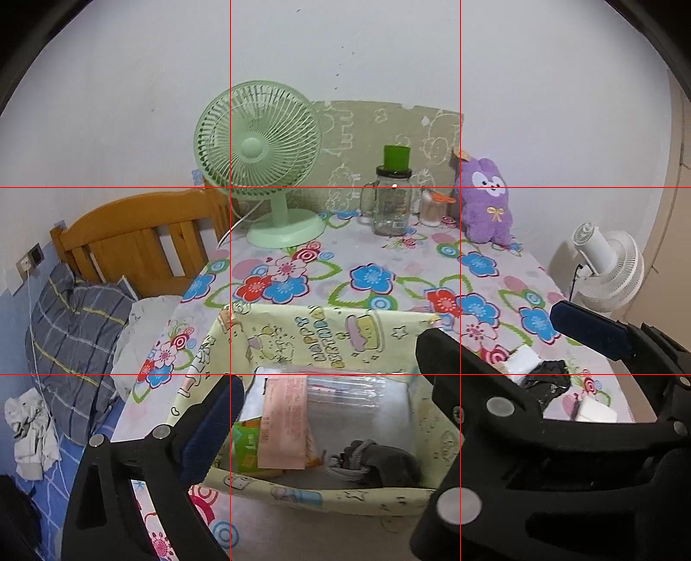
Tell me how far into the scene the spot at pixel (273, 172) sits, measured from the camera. It's 385 mm away.
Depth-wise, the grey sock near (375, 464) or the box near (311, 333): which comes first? The grey sock is closer.
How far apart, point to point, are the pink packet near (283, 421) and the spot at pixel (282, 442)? roughly 19 mm
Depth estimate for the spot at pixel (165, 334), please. The depth is 332 mm.
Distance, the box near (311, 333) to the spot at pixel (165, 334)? Around 263 mm, point to point.
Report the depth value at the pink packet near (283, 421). I'd estimate 206 mm.
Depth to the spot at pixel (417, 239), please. About 542 mm.
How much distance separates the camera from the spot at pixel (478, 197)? Maybe 513 mm.
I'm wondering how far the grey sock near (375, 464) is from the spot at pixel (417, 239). Looks like 472 mm.
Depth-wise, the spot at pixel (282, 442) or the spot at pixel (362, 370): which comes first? The spot at pixel (282, 442), it seems.
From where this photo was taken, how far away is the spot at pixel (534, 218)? Close to 641 mm.
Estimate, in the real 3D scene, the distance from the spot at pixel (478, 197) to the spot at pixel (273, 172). About 435 mm, straight-line.
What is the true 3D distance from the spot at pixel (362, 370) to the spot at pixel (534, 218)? 750 mm or so.
